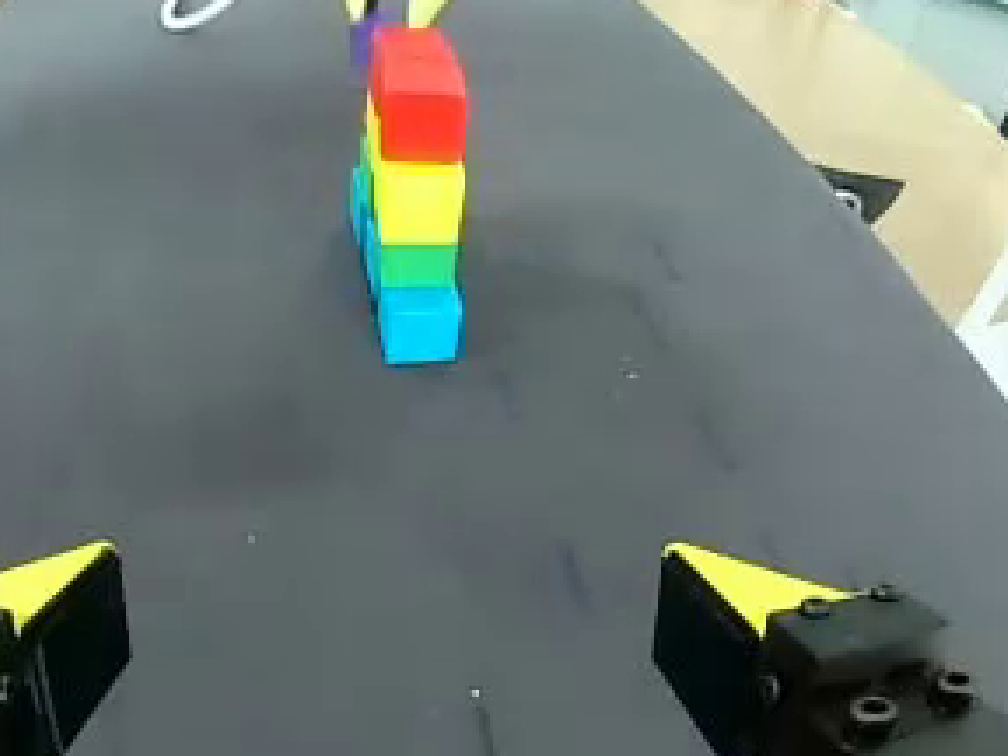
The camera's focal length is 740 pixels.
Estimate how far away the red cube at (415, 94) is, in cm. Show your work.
Actual size ≈ 3.4 cm
Endpoints: (372, 94), (467, 94)
Apparent size = 467 - 372 = 95 px
Depth = focal length * actual size / apparent size = 740 * 3.4 / 95 = 26.5 cm
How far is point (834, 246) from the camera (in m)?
0.408
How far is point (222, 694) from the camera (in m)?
0.203
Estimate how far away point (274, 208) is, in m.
0.395
